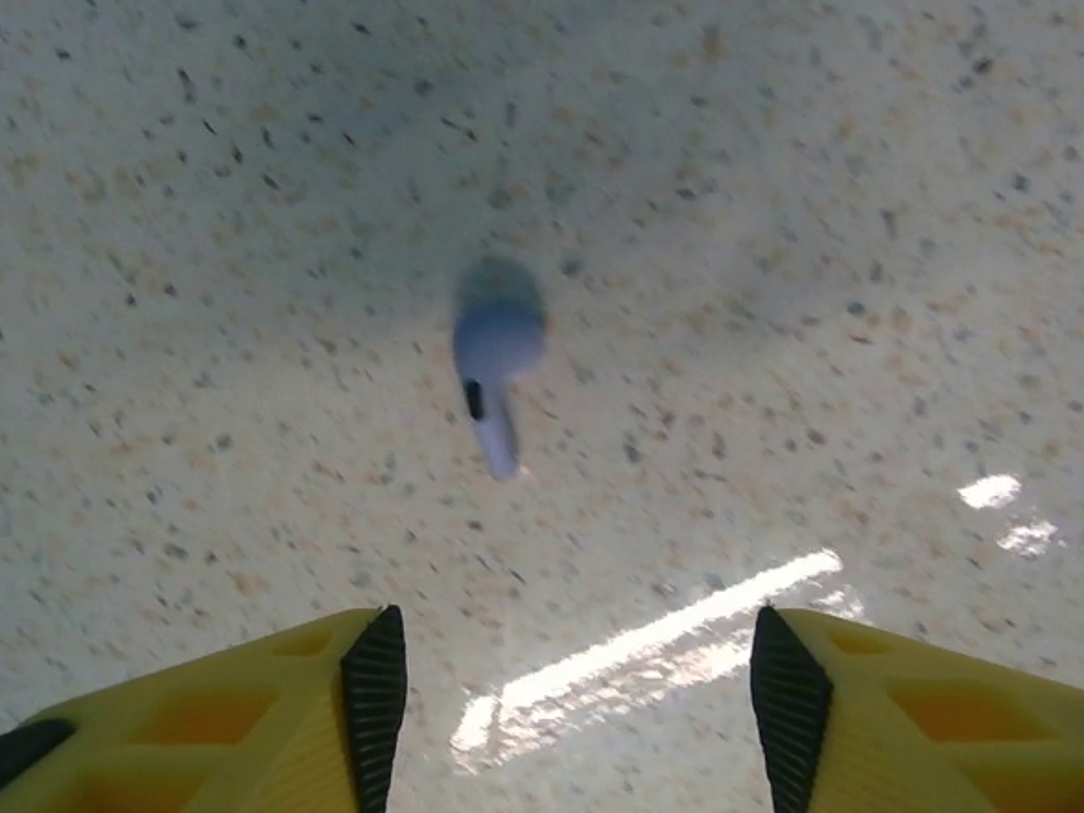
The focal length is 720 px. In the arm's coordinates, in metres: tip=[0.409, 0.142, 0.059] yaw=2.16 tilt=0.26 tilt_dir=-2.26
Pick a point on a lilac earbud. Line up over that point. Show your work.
Lilac earbud: at (500, 334)
Spot straight below the gripper: (594, 503)
Offset right in the image: about -0.015 m
Offset up in the image: about 0.035 m
Image right, in the arm's axes = (cos(yaw), sin(yaw)) = (cos(2.16), sin(2.16)) = (-0.556, 0.831)
Image up, in the arm's axes = (-sin(yaw), cos(yaw)) = (-0.831, -0.556)
Move = offset right * image right + offset up * image up = -0.015 * (-0.556, 0.831) + 0.035 * (-0.831, -0.556) = (-0.021, -0.032) m
Goal = tip + move = (0.409, 0.142) + (-0.021, -0.032) = (0.388, 0.110) m
Distance to move = sqrt((-0.021)^2 + (-0.032)^2) = 0.038 m
Lined up before the move (within 0.02 m)? 0.038 >= 0.02, so no
